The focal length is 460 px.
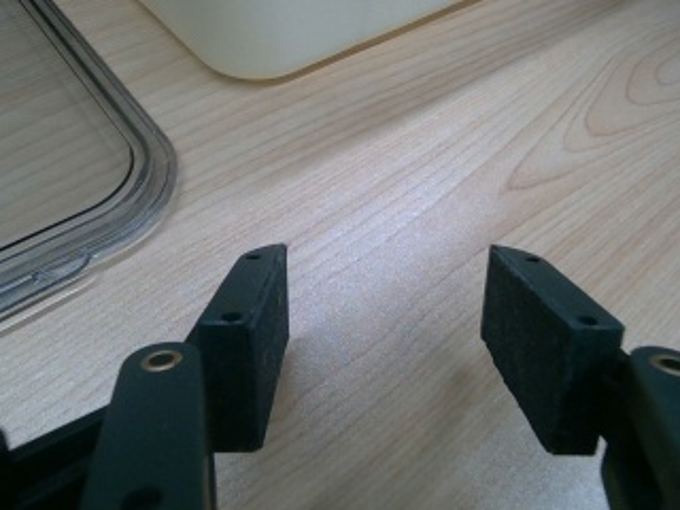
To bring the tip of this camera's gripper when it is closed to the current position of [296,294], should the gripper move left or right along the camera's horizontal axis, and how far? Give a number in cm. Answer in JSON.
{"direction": "left", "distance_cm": 2.2}

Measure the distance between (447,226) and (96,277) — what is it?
98mm

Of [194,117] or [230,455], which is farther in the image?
[194,117]

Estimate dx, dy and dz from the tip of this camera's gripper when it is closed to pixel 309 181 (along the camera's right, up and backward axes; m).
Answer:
(-0.020, 0.029, -0.031)

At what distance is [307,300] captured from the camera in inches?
4.73

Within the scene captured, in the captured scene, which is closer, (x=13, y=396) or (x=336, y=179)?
(x=13, y=396)

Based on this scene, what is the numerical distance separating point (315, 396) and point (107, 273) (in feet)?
0.21

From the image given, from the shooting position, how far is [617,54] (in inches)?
7.70

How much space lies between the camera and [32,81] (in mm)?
160

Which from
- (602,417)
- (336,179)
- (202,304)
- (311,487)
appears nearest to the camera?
(602,417)

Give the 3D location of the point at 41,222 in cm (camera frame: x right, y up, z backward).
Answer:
(-8.3, 0.9, -12.7)

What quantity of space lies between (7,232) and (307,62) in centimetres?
11.1

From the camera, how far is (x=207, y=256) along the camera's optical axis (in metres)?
0.12

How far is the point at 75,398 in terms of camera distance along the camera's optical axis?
102mm

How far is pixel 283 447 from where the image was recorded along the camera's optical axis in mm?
100

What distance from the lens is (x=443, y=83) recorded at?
17.6 cm

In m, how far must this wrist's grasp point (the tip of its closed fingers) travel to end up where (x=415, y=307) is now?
0.01

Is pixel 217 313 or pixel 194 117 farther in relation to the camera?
pixel 194 117

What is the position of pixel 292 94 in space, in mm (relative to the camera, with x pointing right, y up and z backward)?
(-17, 58, -167)

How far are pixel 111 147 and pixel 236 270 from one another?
0.286ft

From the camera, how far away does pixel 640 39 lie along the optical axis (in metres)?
0.20

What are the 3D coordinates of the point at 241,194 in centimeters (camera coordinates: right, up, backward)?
(-3.0, 1.8, -13.9)

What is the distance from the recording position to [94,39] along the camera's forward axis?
0.18 m

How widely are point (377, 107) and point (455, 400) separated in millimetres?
106

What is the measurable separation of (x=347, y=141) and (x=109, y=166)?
0.246 feet

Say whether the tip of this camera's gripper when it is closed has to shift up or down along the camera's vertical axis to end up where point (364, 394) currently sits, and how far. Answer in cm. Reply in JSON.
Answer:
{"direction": "down", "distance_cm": 2.6}

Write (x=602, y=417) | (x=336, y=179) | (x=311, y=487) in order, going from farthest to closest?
(x=336, y=179) > (x=311, y=487) > (x=602, y=417)
